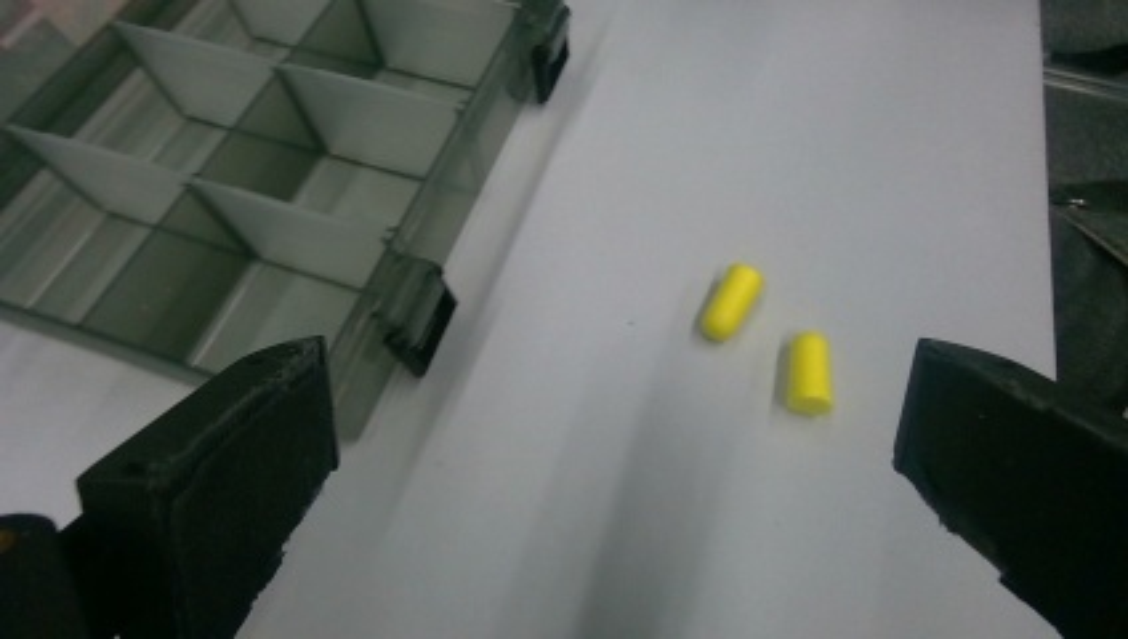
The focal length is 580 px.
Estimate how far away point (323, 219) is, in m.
0.15
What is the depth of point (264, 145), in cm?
18.6
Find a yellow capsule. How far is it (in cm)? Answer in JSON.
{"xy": [738, 288], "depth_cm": 18.2}
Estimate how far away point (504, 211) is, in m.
0.21
